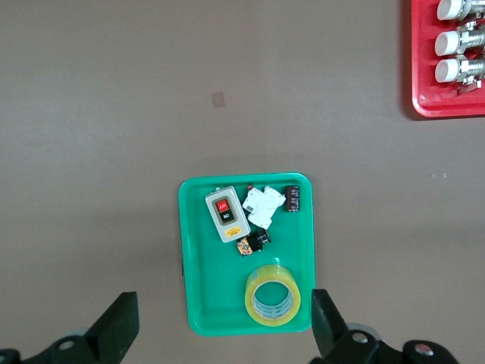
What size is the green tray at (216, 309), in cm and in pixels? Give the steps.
True span ≈ 33.0 cm
Opposite edges: (244, 175), (252, 333)
Apparent span = √((252 − 244)² + (333 − 175)²) = 158 px
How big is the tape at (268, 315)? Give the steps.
True span ≈ 11.9 cm
Opposite edges: (272, 265), (272, 326)
Apparent span = 326 − 265 = 61 px
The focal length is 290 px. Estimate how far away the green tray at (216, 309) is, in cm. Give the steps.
Depth = focal length × true span ÷ apparent span = 290 × 33.0 ÷ 158 = 60.6 cm
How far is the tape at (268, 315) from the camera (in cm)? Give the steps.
Depth = focal length × true span ÷ apparent span = 290 × 11.9 ÷ 61 = 56.6 cm
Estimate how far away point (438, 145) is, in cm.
58.4
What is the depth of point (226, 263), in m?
0.62
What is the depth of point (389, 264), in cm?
61.4
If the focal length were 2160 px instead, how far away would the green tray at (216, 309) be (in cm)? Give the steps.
Depth = focal length × true span ÷ apparent span = 2160 × 33.0 ÷ 158 = 451.1 cm
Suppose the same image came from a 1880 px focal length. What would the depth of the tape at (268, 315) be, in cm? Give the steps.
Depth = focal length × true span ÷ apparent span = 1880 × 11.9 ÷ 61 = 366.8 cm
